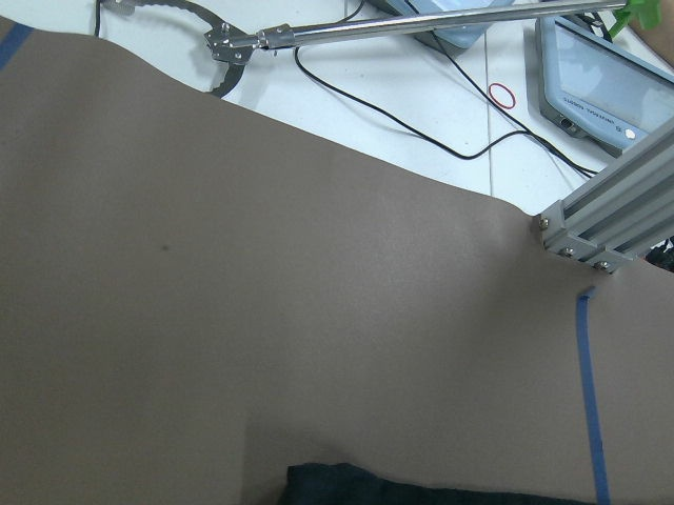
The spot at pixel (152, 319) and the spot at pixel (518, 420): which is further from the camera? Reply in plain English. That would be the spot at pixel (518, 420).
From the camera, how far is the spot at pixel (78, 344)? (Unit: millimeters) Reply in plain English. The depth is 223 mm.
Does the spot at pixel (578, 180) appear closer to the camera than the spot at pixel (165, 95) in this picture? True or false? false
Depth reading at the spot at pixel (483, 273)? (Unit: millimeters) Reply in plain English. The depth is 333 mm.
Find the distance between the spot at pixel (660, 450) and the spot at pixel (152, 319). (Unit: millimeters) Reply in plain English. About 325 mm, straight-line.
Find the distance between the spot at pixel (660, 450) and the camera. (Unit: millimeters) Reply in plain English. Looks like 317 mm.
